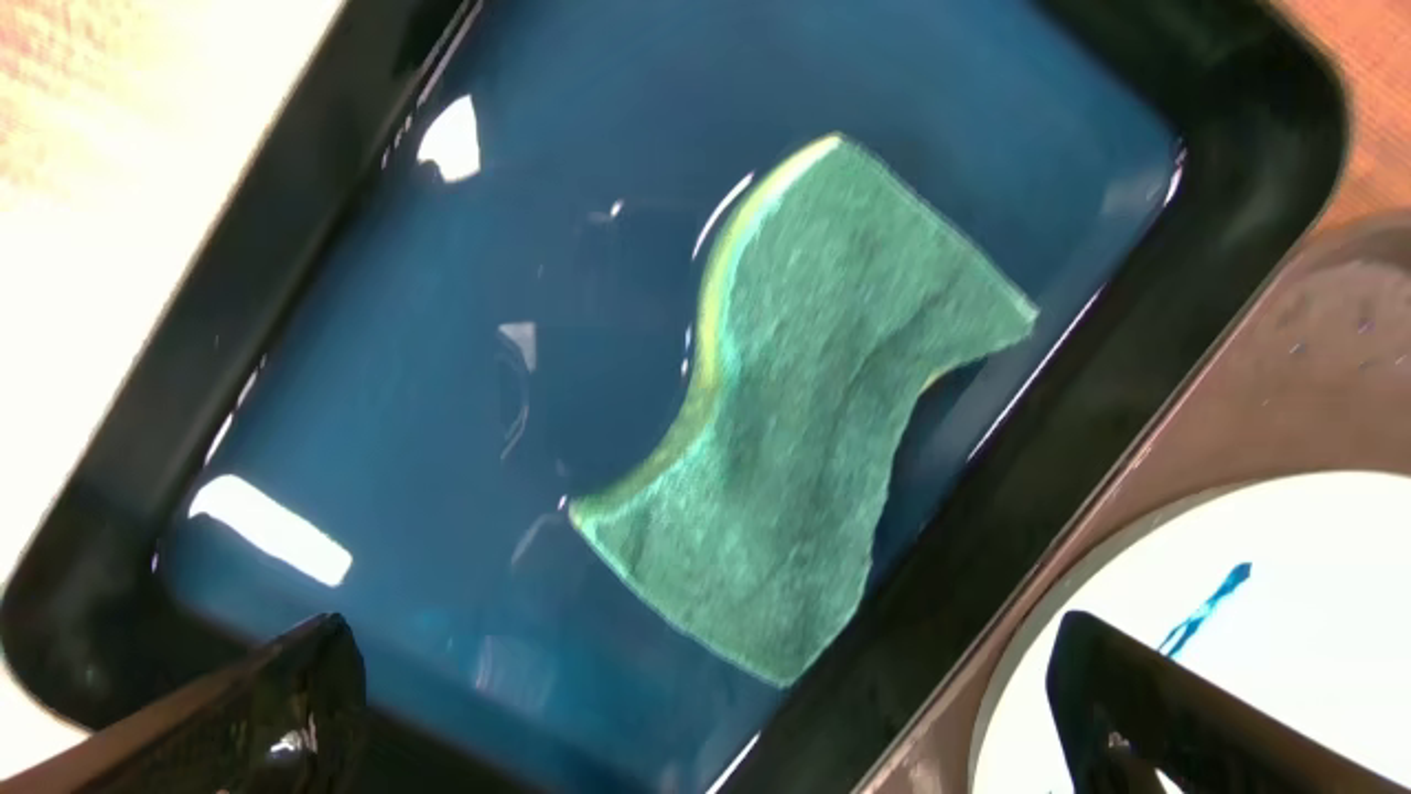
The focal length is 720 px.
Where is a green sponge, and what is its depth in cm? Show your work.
Position in the image: (860, 301)
Edges: (664, 617), (922, 204)
Span in the image = √((922 - 664)² + (617 - 204)²) = 487 px
True span ≈ 11.0 cm
Distance from the camera = focal length · true span / span in the image = 720 · 11.0 / 487 = 16.3 cm
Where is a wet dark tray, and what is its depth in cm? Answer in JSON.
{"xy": [104, 642], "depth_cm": 18.1}
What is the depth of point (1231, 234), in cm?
17.7
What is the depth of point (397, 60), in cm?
16.9
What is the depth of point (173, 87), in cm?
16.8
